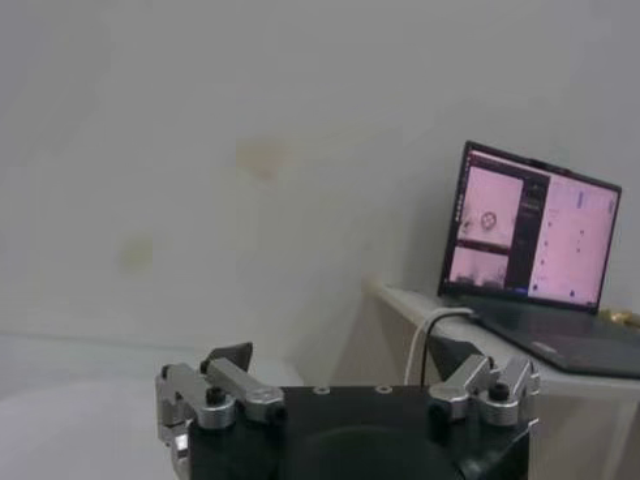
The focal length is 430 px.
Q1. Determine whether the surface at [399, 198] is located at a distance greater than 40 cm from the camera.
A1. yes

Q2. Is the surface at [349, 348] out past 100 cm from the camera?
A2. no

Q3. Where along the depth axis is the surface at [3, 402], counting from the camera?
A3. 41.4 cm

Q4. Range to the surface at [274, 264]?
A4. 70.1 cm

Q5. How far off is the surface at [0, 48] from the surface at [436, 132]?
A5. 64.4 cm

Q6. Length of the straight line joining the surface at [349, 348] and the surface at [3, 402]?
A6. 50.2 cm

